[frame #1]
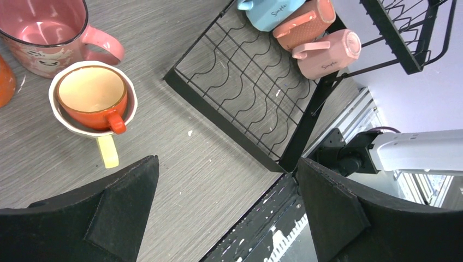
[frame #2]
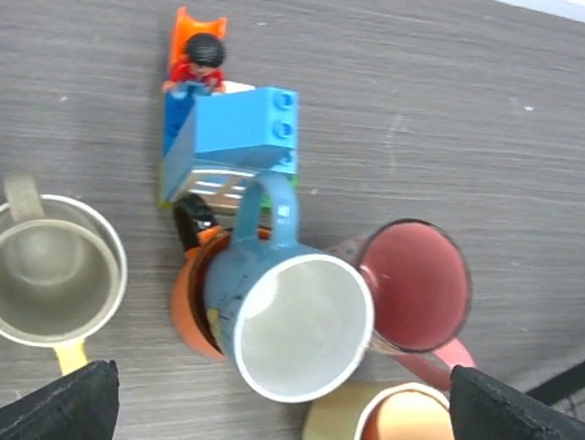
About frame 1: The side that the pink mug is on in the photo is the right.
